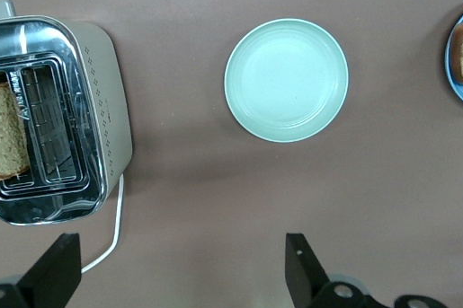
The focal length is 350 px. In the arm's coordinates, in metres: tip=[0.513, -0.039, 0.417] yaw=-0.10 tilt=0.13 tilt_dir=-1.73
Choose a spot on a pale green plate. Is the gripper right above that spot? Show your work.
Pale green plate: at (286, 78)
Where the gripper would land: (201, 91)
Gap right in the picture ~ 0.139 m
Gap up in the picture ~ 0.019 m
Picture right, in the arm's axes = (cos(yaw), sin(yaw)) = (cos(-0.10), sin(-0.10)) = (0.995, -0.100)
Picture up, in the arm's axes = (-sin(yaw), cos(yaw)) = (0.100, 0.995)
Move = gap right * picture right + gap up * picture up = 0.139 * (0.995, -0.100) + 0.019 * (0.100, 0.995) = (0.140, 0.005) m
Target = tip + move = (0.513, -0.039) + (0.140, 0.005) = (0.653, -0.034) m
Distance to move = sqrt(0.140**2 + 0.005**2) = 0.140 m
Lined up (within 0.02 m)? 0.140 >= 0.02, so no
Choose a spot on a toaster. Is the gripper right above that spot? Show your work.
Toaster: at (86, 95)
Where the gripper would land: (201, 91)
Gap right in the picture ~ -0.129 m
Gap up in the picture ~ 0.027 m
Picture right, in the arm's axes = (cos(yaw), sin(yaw)) = (cos(-0.10), sin(-0.10)) = (0.995, -0.100)
Picture up, in the arm's axes = (-sin(yaw), cos(yaw)) = (0.100, 0.995)
Move = gap right * picture right + gap up * picture up = -0.129 * (0.995, -0.100) + 0.027 * (0.100, 0.995) = (-0.126, 0.040) m
Target = tip + move = (0.513, -0.039) + (-0.126, 0.040) = (0.387, 0.001) m
Distance to move = sqrt((-0.126)**2 + 0.040**2) = 0.132 m
Lined up (within 0.02 m)? 0.132 >= 0.02, so no
